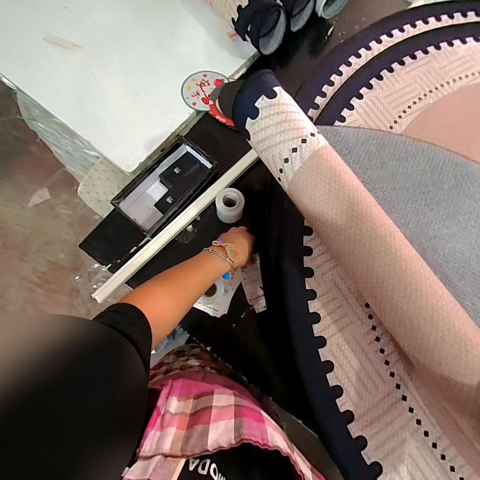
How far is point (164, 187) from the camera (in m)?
0.48
